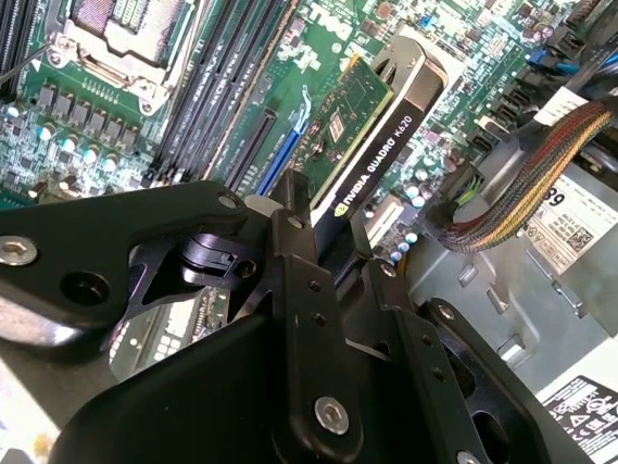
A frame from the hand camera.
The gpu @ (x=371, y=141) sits 13cm from the camera.
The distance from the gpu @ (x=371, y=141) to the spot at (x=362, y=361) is 7cm.
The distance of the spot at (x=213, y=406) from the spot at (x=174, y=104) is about 23cm.
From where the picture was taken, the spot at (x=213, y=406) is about 6cm away.
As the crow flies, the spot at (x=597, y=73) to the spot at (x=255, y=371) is 23cm.
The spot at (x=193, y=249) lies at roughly 10cm from the camera.
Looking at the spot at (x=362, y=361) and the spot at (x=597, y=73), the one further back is the spot at (x=597, y=73).
